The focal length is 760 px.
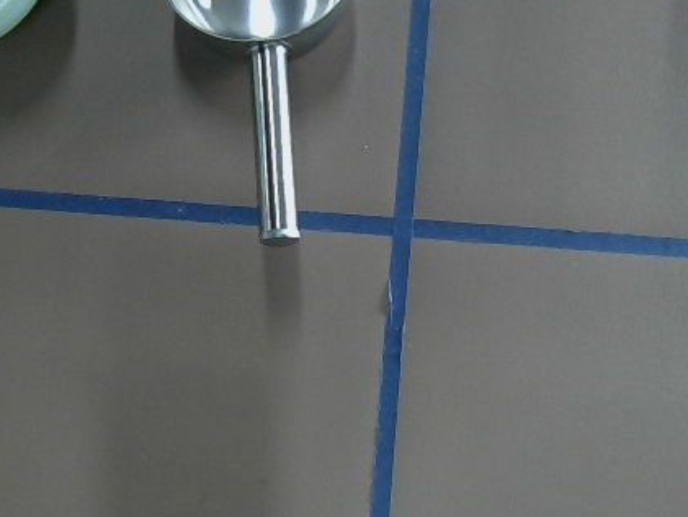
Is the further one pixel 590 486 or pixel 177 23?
pixel 177 23

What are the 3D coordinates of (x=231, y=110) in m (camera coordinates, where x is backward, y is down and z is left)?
(-0.405, -0.078, 0.060)

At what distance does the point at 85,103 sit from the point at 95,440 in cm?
17.9

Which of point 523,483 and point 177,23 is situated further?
point 177,23

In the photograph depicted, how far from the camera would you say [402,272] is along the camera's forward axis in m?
0.395

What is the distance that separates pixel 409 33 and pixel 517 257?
0.131m

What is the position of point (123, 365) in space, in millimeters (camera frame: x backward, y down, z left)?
(-393, 56, 116)

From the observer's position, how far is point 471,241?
1.297 ft

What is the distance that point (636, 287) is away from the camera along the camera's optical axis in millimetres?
391

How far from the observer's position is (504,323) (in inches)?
15.39

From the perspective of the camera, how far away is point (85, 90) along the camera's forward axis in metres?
0.407

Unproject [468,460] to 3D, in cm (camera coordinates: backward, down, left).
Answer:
(-38.4, 10.4, -6.4)

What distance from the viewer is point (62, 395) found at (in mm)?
392

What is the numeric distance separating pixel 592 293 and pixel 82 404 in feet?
0.891

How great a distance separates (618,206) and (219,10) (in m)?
0.226

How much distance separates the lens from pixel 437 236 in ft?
1.300

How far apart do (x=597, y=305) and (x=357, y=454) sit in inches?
5.74

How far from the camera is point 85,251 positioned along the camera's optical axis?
0.399m

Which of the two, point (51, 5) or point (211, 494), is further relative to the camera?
point (51, 5)

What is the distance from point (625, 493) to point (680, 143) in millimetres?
183

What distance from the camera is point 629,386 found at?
0.386 m
